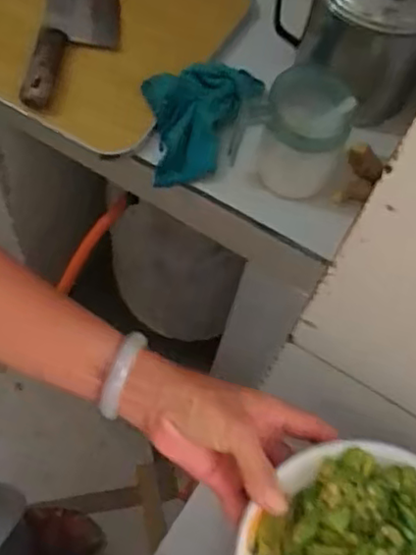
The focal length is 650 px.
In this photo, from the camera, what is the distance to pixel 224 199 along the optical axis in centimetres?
65.3

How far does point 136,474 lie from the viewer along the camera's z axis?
1287mm

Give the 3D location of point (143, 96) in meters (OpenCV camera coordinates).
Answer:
(-0.069, -0.190, 0.679)

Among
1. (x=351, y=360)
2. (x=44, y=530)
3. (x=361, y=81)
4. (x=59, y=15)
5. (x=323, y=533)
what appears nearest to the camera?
(x=323, y=533)

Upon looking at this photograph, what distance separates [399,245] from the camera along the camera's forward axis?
1.276 feet

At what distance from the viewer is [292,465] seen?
45.5 cm

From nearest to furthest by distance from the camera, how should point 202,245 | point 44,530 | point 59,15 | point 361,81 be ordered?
point 361,81
point 59,15
point 202,245
point 44,530

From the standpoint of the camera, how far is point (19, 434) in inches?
50.88

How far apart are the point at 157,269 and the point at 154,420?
629 mm

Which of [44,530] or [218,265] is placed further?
[44,530]

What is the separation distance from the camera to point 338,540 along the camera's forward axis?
1.389ft

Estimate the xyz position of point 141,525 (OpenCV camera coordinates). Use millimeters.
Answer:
(-130, 477, 1239)

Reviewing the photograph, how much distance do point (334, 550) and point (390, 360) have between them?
0.148m

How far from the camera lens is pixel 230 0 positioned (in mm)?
750

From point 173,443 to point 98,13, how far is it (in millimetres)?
515

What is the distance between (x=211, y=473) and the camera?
451 millimetres

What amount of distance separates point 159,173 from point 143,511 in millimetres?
819

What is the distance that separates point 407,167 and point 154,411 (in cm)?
22.2

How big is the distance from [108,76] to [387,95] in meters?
0.287

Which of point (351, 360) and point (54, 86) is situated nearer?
point (351, 360)

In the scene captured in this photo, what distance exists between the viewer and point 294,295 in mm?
711

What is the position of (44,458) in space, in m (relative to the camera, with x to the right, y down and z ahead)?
(-0.333, 0.367, 1.281)

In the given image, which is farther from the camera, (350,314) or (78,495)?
(78,495)
